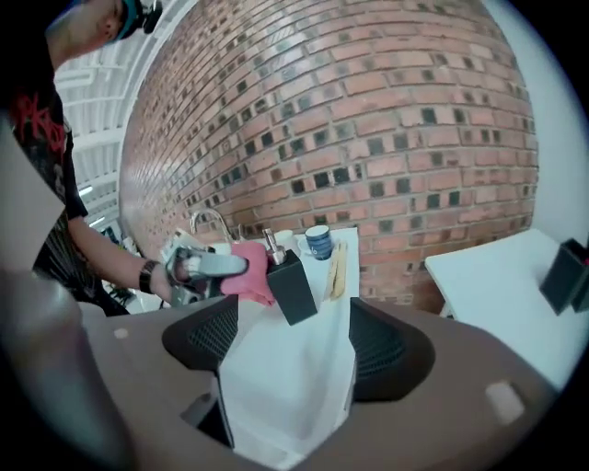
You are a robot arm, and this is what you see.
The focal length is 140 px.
[request] For this image, determine the depth of pixel (371, 270).
[reply] 48.0 cm
[request] Which is farther from the spot the photo was taken from, pixel (329, 180) or the dark square soap dispenser at pixel (293, 288)?
[reply] Pixel (329, 180)
[request] camera distance: pixel (179, 144) less than pixel (234, 354)?
[reply] No
[request] Estimate the distance between the camera and pixel (193, 208).
[reply] 73.0 cm
[request] Along the viewing direction, how far away is pixel (302, 243)?
[reply] 44.8 cm
[request] Estimate the real-world distance between pixel (371, 270) and pixel (193, 208).
[reply] 97.4 cm
[request] How far back from the lens is pixel (399, 280)?
[reply] 44.7 cm
